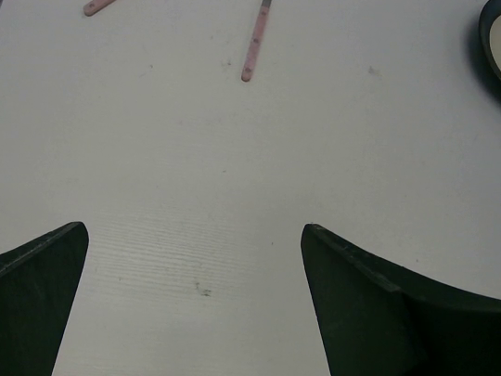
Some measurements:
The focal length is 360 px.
Along the tool axis, the spoon handle at x=262, y=20 sits beyond the tool tip by 0.39 m.
To bring the tool in line with the spoon handle at x=262, y=20, nudge it right.
